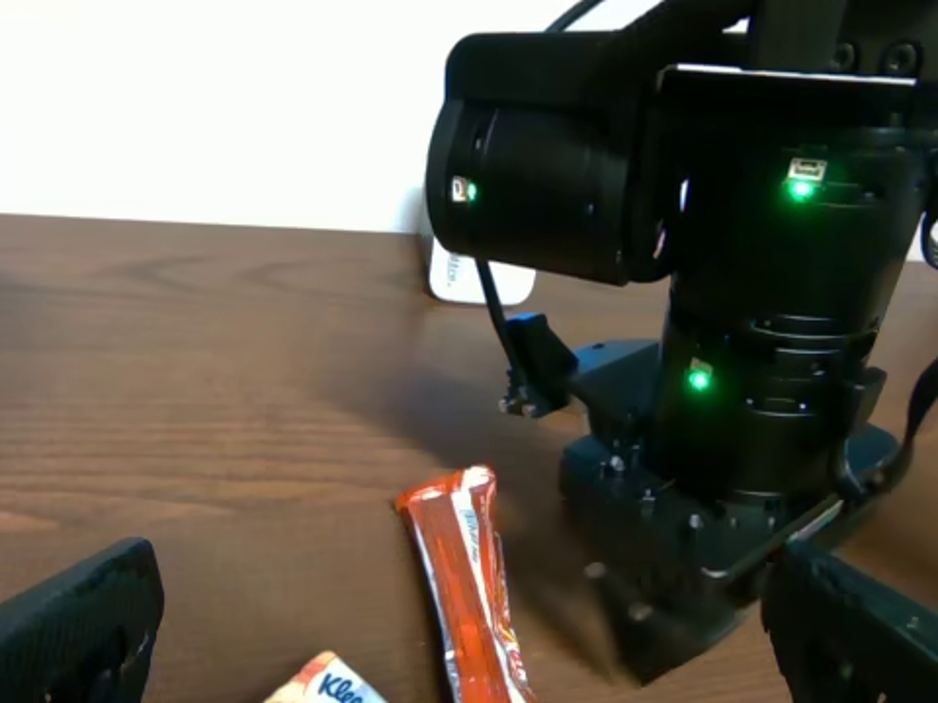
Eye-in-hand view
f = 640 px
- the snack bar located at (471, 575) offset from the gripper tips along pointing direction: 13.6 centimetres
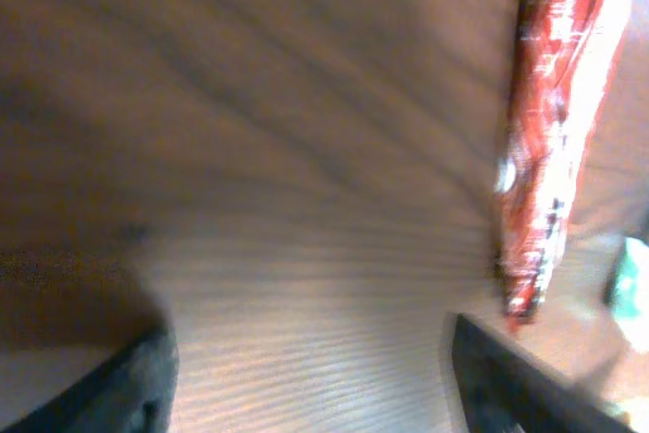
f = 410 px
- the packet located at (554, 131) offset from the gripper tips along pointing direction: 9.8 centimetres
